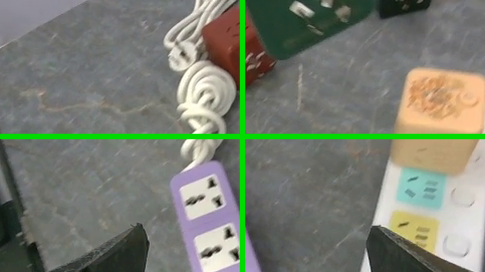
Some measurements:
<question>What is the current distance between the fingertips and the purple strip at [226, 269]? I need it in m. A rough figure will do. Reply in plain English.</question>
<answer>The purple strip at [226, 269] is 0.16 meters away.</answer>
